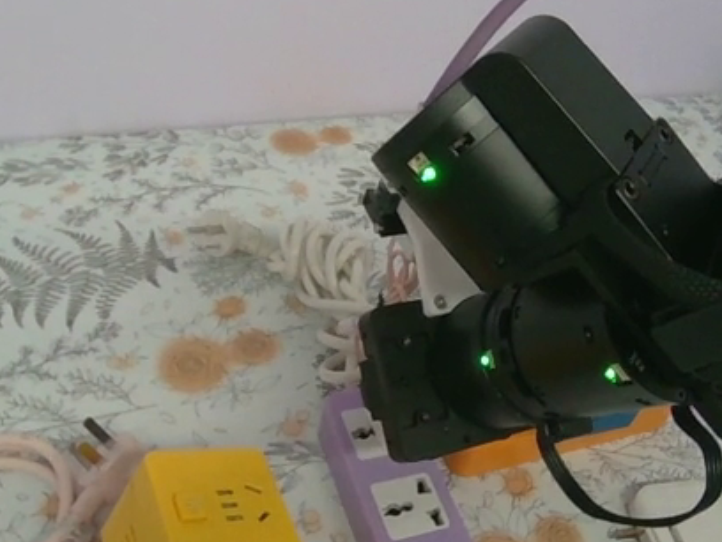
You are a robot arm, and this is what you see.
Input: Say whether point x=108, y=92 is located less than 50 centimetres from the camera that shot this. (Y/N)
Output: N.
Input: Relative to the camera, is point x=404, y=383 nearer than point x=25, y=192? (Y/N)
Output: Y.
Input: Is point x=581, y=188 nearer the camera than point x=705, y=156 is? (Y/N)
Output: Y.
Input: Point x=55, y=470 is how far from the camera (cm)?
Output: 39.9 centimetres.
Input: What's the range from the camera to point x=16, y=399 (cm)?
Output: 44.3 centimetres.
